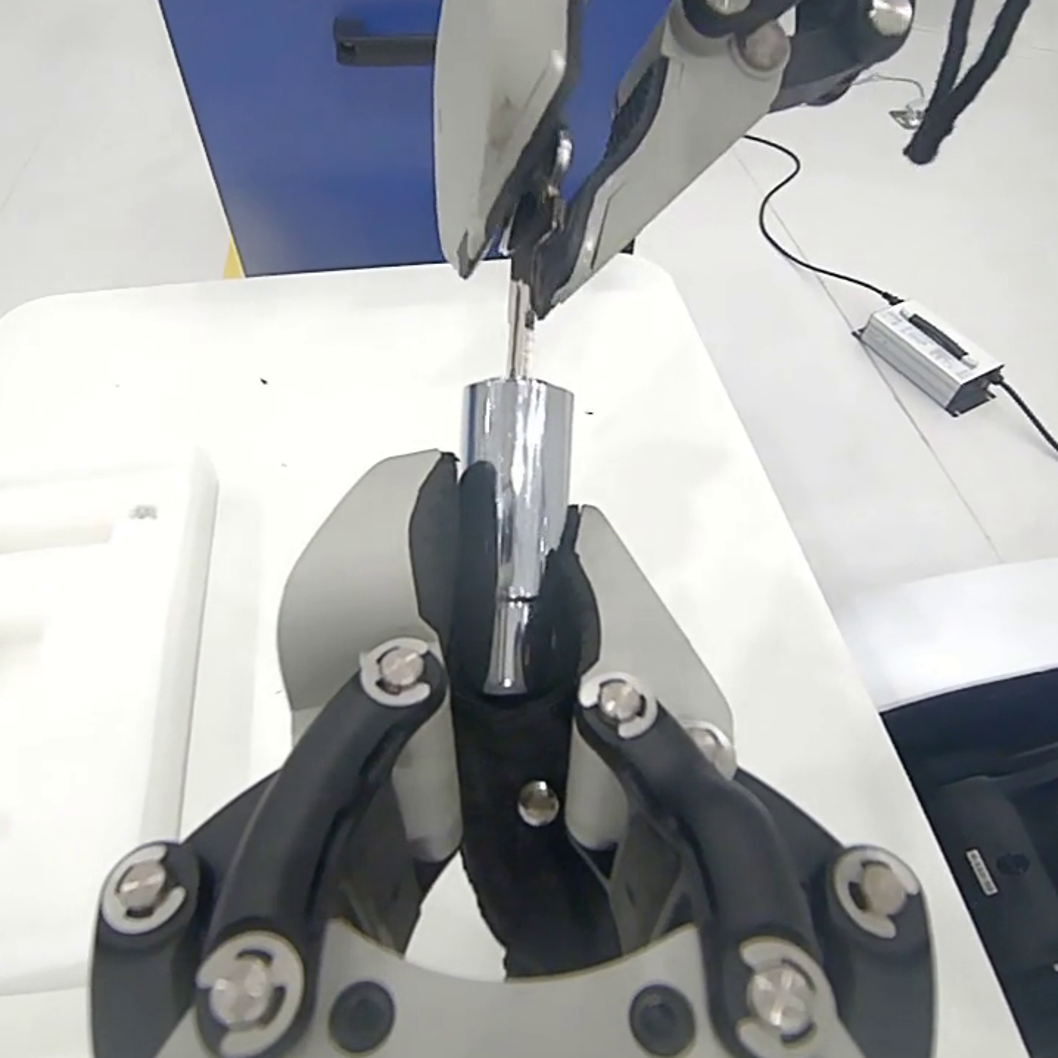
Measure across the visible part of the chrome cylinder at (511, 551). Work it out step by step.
Physical span ≈ 5.0 cm
Edges: (506, 693), (519, 377)
Span in the image = √((519 - 506)² + (693 - 377)²) = 316 px
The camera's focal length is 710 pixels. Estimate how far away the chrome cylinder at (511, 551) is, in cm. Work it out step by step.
Depth = focal length · physical span / span in the image = 710 · 5.0 / 316 = 11.2 cm
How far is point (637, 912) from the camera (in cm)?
8.4
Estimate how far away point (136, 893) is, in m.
0.069
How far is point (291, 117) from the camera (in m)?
0.599
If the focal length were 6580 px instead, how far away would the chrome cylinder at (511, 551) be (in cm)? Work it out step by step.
Depth = focal length · physical span / span in the image = 6580 · 5.0 / 316 = 104.1 cm
